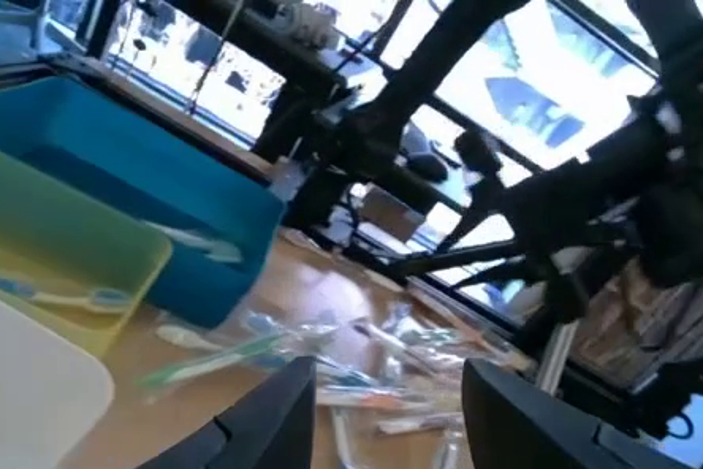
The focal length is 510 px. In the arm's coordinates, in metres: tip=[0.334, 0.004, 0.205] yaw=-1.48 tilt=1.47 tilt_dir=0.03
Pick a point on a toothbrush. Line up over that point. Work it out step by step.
Toothbrush: at (108, 301)
Going straight down, the gripper lands: below the picture
Offset right in the picture ≈ -0.097 m
Offset up in the picture ≈ 0.239 m
Picture right, in the arm's axes = (cos(yaw), sin(yaw)) = (cos(-1.48), sin(-1.48)) = (0.091, -0.996)
Picture up, in the arm's axes = (-sin(yaw), cos(yaw)) = (0.996, 0.091)
Move = offset right × picture right + offset up × picture up = -0.097 × (0.091, -0.996) + 0.239 × (0.996, 0.091) = (0.229, 0.118) m
Goal = tip + move = (0.334, 0.004) + (0.229, 0.118) = (0.563, 0.122) m
Length of the move = √(0.229² + 0.118²) = 0.258 m
Lined up before moving (within 0.02 m)? 0.258 ≥ 0.02, so no
